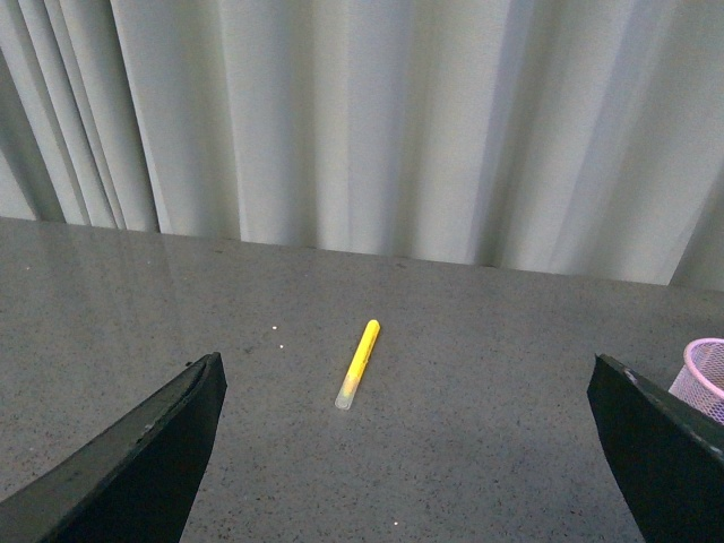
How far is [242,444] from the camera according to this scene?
1.309 ft

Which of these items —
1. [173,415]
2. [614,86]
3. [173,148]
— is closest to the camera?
[173,415]

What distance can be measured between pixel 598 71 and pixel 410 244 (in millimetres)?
328

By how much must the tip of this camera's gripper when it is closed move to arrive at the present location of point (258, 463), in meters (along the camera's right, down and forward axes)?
(-0.097, 0.136, 0.281)

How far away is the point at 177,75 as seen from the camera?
60.0cm

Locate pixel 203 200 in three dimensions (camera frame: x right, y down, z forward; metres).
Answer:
(-0.251, -0.123, 0.715)

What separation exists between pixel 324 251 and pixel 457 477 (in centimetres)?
41.5

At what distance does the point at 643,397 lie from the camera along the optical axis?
83 mm

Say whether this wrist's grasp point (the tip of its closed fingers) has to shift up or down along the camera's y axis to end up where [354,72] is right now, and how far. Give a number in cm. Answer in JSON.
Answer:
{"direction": "up", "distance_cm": 27.4}

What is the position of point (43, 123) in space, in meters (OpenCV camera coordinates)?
(-0.470, -0.229, 0.661)

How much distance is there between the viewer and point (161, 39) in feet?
1.87

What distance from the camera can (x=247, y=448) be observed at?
396mm

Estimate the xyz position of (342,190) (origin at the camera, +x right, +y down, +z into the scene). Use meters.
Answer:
(-0.028, -0.126, 0.649)

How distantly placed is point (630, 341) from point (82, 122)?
804 mm

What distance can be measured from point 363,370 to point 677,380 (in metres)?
0.29

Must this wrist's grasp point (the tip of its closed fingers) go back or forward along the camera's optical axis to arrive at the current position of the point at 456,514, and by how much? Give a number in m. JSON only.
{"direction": "forward", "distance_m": 0.251}

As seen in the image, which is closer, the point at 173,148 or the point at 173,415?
the point at 173,415

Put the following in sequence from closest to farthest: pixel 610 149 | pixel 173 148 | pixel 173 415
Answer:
pixel 173 415, pixel 610 149, pixel 173 148

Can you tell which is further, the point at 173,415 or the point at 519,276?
the point at 519,276

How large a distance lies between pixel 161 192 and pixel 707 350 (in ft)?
2.31

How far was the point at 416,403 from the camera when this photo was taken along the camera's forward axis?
0.45m

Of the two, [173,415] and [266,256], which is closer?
[173,415]

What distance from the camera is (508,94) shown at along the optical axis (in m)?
0.56

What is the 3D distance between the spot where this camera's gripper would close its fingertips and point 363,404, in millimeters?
358

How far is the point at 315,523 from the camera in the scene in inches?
13.44

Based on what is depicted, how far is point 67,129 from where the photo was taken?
655 mm

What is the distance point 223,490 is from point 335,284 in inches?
12.73
